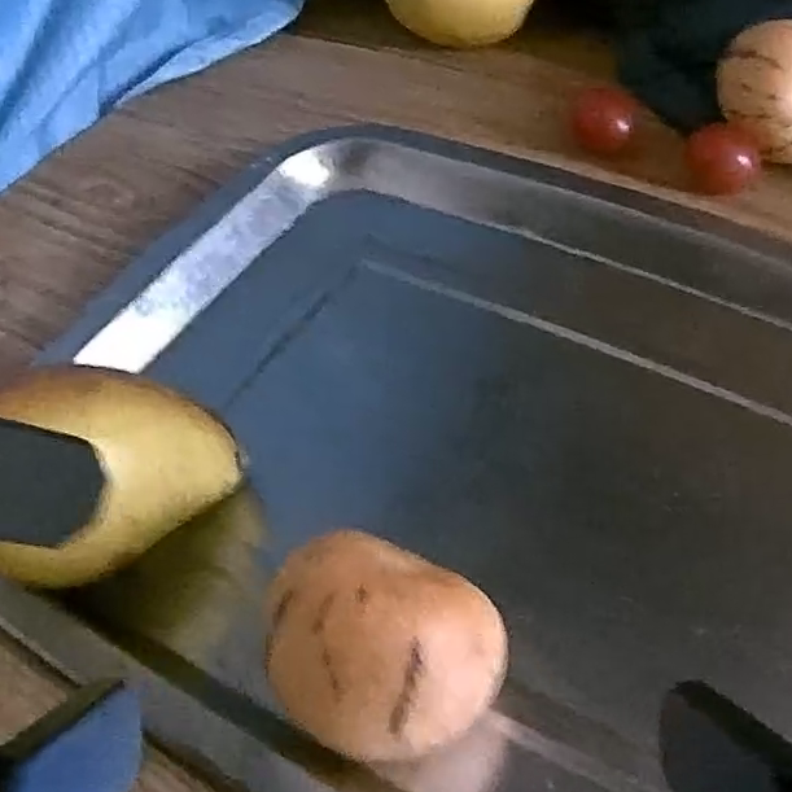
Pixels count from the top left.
(1) Tell me if the striped fruit is wider than 20 millimetres.
Solution: Yes.
